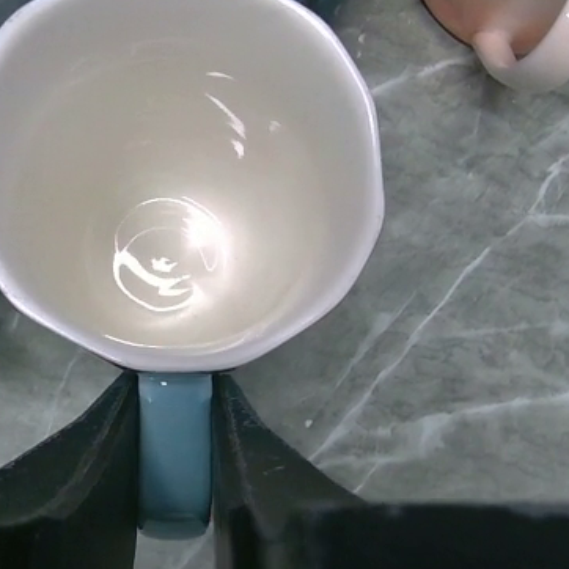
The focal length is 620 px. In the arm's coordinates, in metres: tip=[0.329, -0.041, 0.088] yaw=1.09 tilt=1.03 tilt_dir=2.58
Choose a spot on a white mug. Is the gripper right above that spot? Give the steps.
White mug: pixel (168, 159)
Where the gripper would land: (179, 386)
Offset right in the picture ≈ -0.005 m
Offset up in the picture ≈ 0.055 m
Picture right, in the arm's axes = (cos(yaw), sin(yaw)) = (cos(1.09), sin(1.09)) = (0.462, 0.887)
Picture up, in the arm's axes = (-sin(yaw), cos(yaw)) = (-0.887, 0.462)
Move = offset right × picture right + offset up × picture up = -0.005 × (0.462, 0.887) + 0.055 × (-0.887, 0.462) = (-0.051, 0.021) m
Goal = tip + move = (0.329, -0.041) + (-0.051, 0.021) = (0.278, -0.020) m
Distance to move = √((-0.051)² + 0.021²) = 0.055 m
Lined up (within 0.02 m)? 0.055 ≥ 0.02, so no
